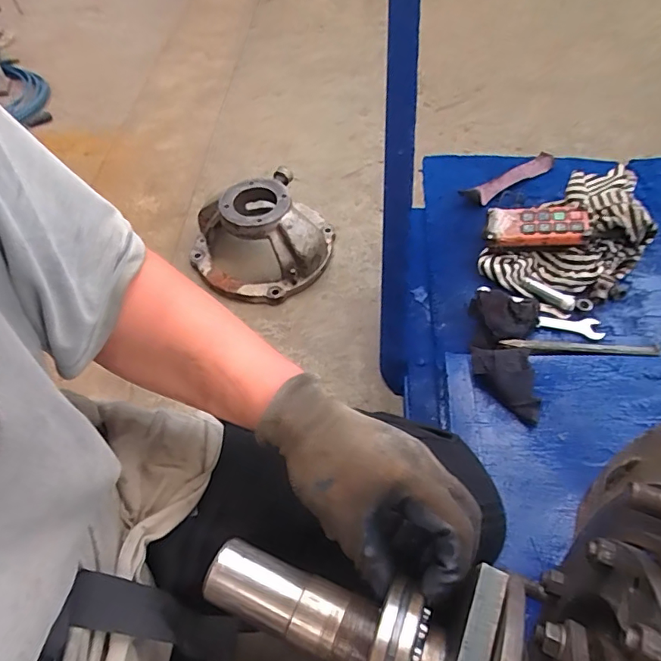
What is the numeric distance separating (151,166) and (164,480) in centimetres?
125.8

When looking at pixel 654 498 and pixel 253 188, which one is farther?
pixel 253 188

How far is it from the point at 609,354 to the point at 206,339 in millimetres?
598

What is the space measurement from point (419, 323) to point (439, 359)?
75mm

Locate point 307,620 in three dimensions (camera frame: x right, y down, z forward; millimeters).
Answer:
(-15, 192, 323)

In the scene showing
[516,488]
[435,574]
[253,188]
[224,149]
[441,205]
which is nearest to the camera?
[435,574]

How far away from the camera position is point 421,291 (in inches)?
32.00

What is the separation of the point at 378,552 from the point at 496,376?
0.41 metres

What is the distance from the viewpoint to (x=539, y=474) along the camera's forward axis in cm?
62.0

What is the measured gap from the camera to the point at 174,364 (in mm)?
366

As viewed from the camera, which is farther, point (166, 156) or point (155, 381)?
point (166, 156)

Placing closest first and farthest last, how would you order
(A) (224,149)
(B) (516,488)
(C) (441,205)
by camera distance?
(B) (516,488) < (C) (441,205) < (A) (224,149)

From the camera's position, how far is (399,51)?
2.007 feet

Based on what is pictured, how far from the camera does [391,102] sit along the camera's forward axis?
627 millimetres

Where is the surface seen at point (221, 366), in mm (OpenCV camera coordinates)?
(-80, 26, 355)

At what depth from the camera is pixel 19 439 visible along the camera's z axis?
0.25 meters

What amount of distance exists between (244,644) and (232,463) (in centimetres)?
42.9

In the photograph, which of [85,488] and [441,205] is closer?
[85,488]

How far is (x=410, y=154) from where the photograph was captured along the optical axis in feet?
2.13

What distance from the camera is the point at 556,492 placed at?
60.6 cm

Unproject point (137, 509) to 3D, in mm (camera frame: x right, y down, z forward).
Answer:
(-160, 149, 406)

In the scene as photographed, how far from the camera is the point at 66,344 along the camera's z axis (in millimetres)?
335

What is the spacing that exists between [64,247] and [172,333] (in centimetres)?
9.1
